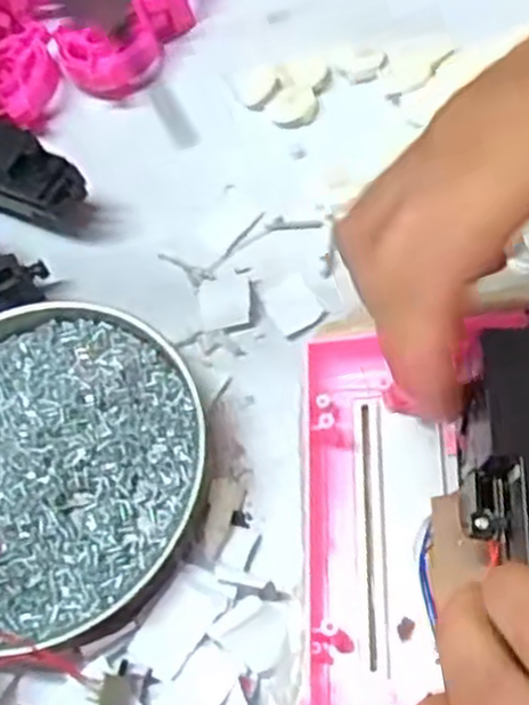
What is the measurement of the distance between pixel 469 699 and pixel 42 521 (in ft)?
0.638

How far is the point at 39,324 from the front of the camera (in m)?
0.357

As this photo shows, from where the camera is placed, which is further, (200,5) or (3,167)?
(200,5)

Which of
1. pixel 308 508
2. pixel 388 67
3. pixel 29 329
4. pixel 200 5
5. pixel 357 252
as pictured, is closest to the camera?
pixel 357 252

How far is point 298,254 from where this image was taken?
361mm

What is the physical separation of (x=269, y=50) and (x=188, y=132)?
5.8 cm

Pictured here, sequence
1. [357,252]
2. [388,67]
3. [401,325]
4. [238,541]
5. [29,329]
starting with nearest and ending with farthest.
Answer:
[401,325] < [357,252] < [238,541] < [29,329] < [388,67]

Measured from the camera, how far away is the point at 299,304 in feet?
1.152

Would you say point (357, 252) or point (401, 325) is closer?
point (401, 325)

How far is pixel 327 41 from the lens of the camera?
1.373ft

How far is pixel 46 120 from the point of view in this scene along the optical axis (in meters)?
0.437

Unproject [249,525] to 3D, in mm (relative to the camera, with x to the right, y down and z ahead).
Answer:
(-6, 65, 310)

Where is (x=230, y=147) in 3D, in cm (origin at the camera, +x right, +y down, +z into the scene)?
(-1.4, -9.3, 40.1)

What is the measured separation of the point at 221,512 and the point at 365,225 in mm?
128

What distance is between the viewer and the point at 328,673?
0.247 metres

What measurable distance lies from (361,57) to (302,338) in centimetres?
14.6

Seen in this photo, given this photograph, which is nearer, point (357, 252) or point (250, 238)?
point (357, 252)

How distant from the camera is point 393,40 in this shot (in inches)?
16.04

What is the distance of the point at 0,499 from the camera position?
337 mm

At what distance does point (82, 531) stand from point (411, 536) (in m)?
0.130

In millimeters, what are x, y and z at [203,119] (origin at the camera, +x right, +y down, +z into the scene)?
(-27, -109, 414)

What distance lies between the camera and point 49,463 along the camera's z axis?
1.100 ft

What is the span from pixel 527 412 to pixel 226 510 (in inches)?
5.03
